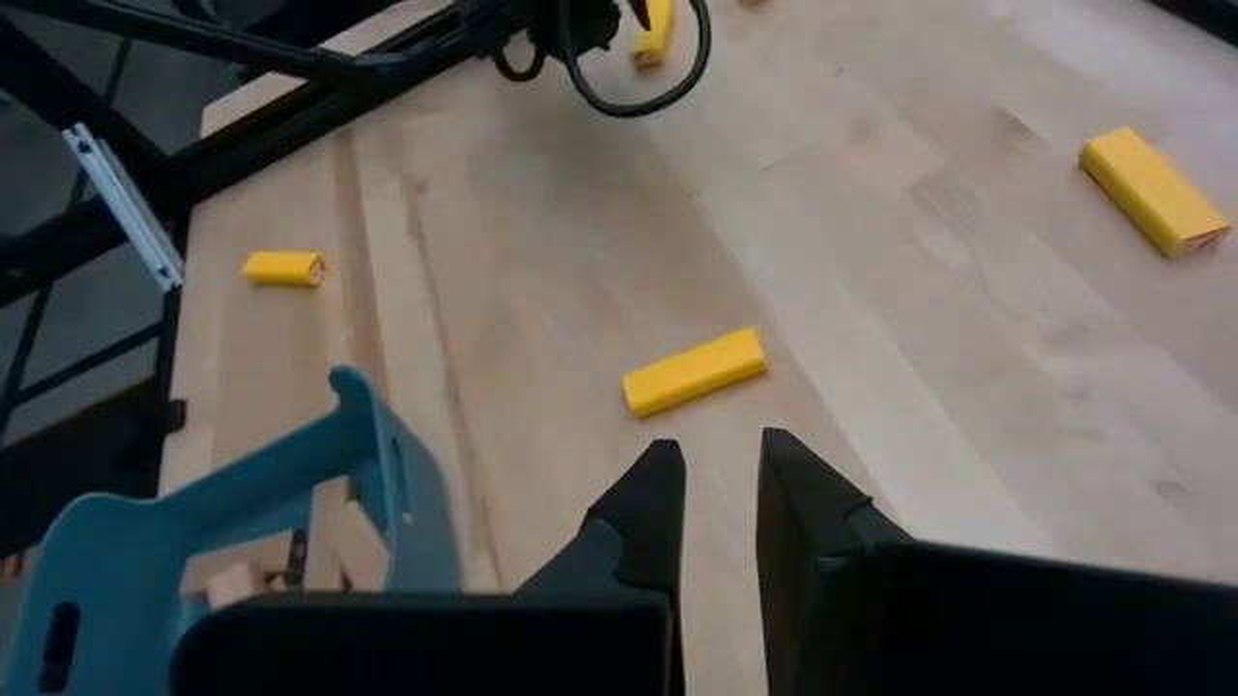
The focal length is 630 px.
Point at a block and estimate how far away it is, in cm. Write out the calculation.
Pixel: (1171, 211)
Opposite edges: (1101, 137), (1203, 246)
Span in pixels = √((1203 − 1101)² + (246 − 137)²) = 149 px
True span ≈ 7.4 cm
Depth = focal length × true span / span in pixels = 630 × 7.4 / 149 = 31.3 cm
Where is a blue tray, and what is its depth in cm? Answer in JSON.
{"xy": [122, 542], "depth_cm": 34.8}
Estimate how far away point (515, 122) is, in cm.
51.9
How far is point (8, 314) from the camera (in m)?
2.353
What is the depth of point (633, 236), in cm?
41.3
